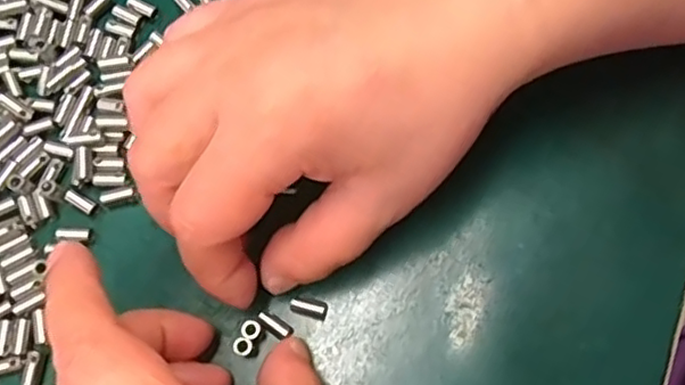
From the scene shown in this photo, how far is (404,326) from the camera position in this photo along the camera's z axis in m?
0.237

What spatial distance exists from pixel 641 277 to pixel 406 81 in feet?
0.390

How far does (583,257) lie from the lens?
23.9 centimetres

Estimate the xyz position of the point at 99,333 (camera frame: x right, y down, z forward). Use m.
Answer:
(-0.062, 0.036, 0.175)

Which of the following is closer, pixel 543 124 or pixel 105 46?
pixel 543 124

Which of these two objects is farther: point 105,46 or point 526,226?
point 105,46

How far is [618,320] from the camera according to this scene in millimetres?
232

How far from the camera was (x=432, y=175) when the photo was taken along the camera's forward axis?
0.663ft

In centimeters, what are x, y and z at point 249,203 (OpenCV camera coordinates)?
(-2.6, 0.3, 18.7)

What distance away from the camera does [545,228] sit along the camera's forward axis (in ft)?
0.796

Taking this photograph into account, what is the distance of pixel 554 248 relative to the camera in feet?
0.789

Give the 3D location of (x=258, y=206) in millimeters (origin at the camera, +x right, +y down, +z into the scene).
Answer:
(-23, 4, 190)

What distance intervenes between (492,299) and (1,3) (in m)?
0.226

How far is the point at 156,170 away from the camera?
0.199 meters

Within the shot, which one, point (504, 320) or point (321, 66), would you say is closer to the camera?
point (321, 66)

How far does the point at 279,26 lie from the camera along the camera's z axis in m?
0.189

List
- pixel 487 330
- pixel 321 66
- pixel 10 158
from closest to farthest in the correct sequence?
pixel 321 66 < pixel 487 330 < pixel 10 158

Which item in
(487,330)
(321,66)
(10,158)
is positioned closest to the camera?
(321,66)

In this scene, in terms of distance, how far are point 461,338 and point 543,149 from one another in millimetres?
75

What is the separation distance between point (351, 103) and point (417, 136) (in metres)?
0.024

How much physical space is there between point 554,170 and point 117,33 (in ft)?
0.589

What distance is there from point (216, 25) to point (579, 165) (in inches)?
5.44

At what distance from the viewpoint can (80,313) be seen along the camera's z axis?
18.0 cm
